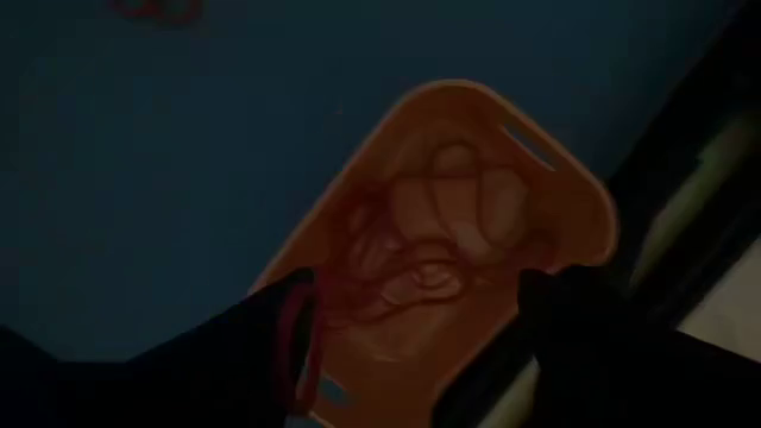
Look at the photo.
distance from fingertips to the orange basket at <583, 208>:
3.5 inches
